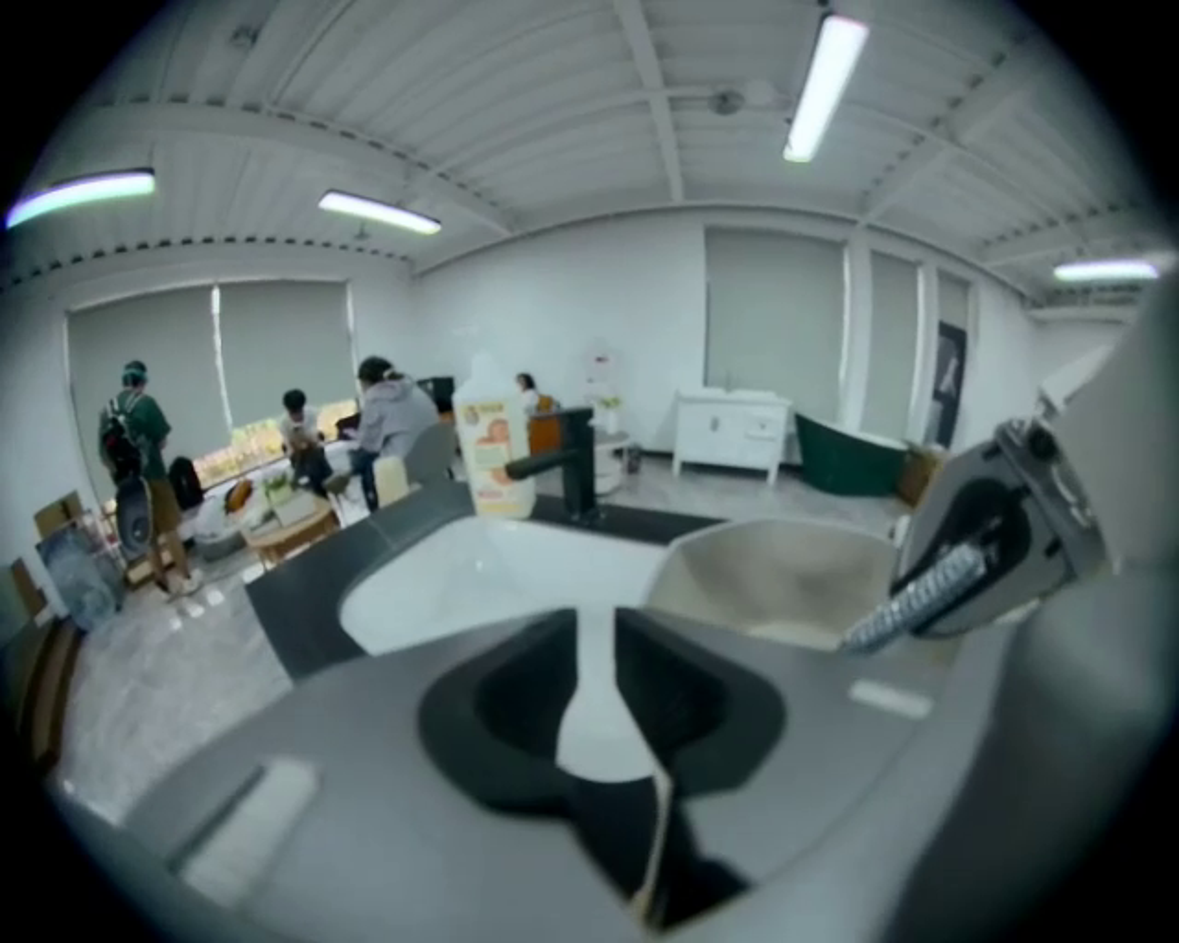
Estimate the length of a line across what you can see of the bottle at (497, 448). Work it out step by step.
True size ≈ 26.0 cm
Edges: (477, 356), (512, 516)
Size in pixels = √((512 − 477)² + (516 − 356)²) = 164 px
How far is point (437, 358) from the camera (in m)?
3.42
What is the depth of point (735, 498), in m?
2.06
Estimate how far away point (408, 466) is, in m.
1.24
